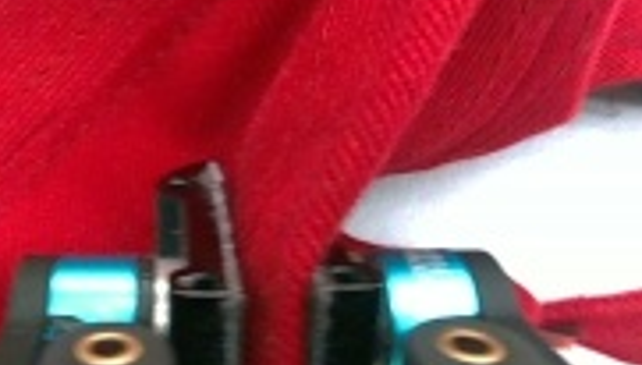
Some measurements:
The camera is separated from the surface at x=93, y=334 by 6.9 cm.
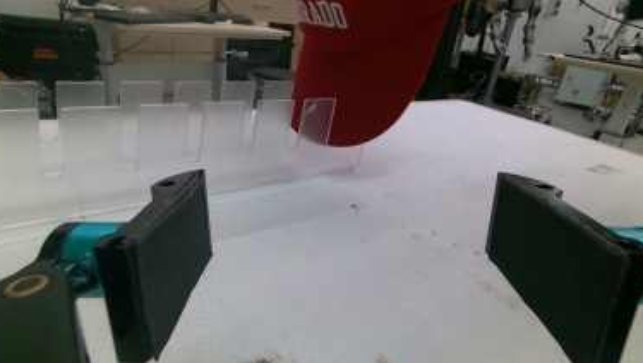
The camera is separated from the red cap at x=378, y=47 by 27.0 cm.
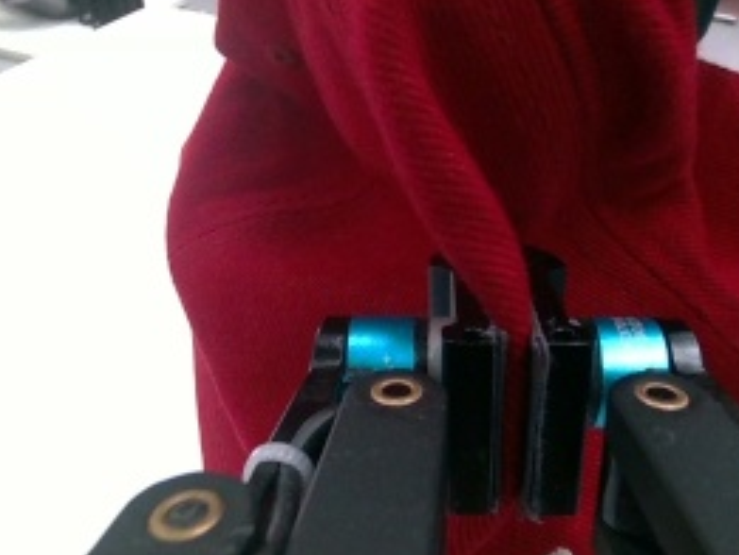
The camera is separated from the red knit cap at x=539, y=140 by 11.2 cm.
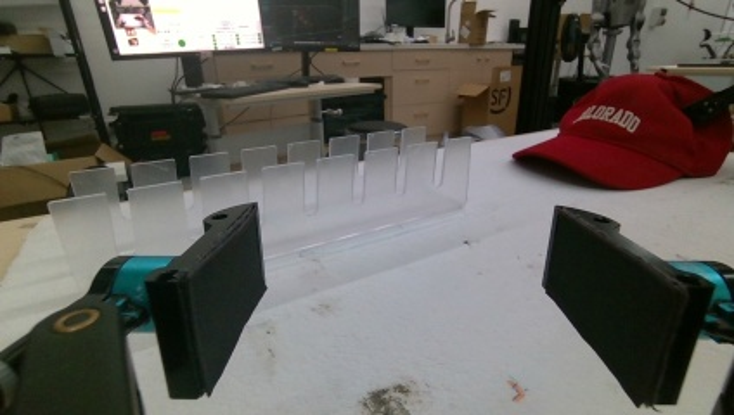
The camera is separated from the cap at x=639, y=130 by 41.3 cm.
